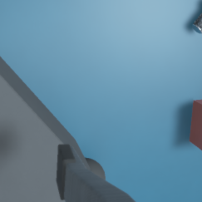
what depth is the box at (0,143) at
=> 18.6cm
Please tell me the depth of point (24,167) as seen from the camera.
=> 19.4cm
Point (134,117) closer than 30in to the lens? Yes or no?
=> Yes
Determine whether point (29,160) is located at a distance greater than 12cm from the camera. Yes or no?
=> Yes
